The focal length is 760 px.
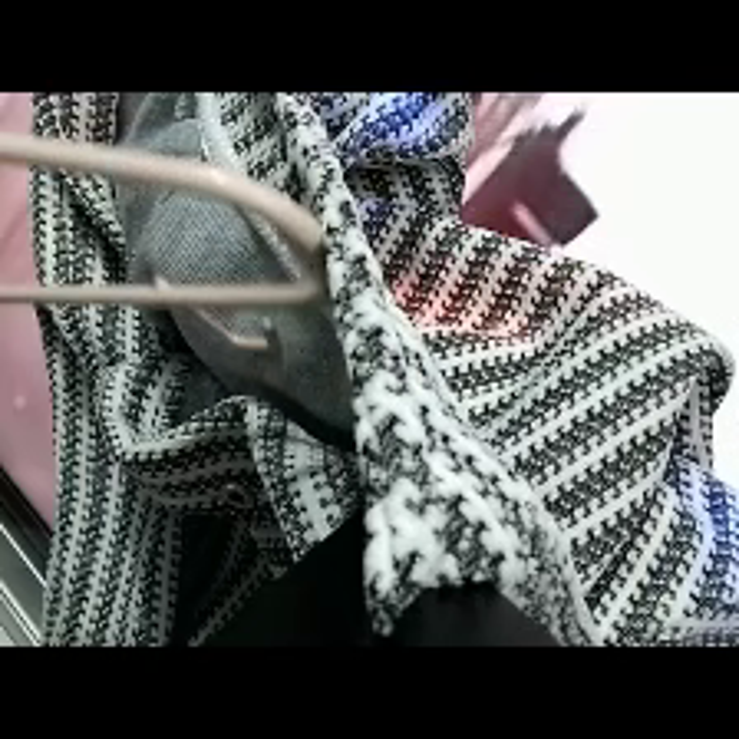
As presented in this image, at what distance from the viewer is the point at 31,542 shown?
0.468 meters

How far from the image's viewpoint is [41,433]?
1.575ft

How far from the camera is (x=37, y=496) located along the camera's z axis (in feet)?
1.562

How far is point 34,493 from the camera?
477 mm

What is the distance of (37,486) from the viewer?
1.567 ft

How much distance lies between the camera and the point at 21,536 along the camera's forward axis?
47.0 cm
